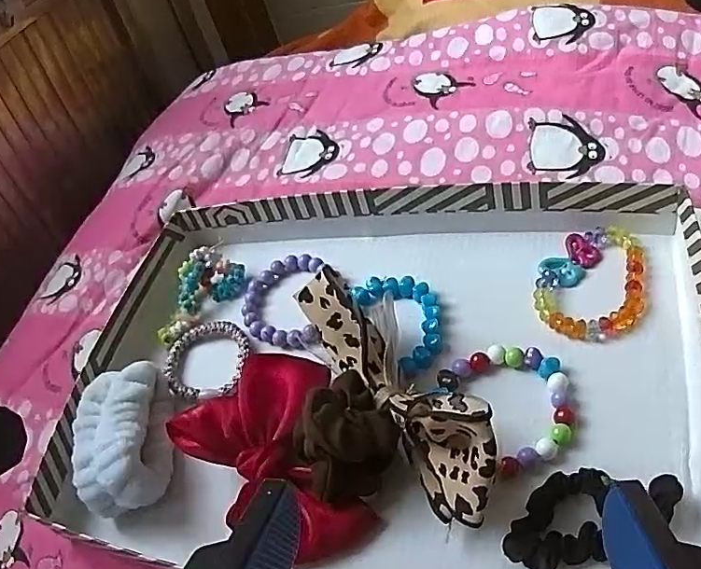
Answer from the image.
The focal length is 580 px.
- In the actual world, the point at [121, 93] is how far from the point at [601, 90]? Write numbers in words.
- fifty-eight centimetres
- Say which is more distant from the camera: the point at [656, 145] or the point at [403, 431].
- the point at [656, 145]
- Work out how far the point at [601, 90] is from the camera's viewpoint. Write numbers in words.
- thirty-seven centimetres
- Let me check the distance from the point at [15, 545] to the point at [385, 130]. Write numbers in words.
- thirty-nine centimetres
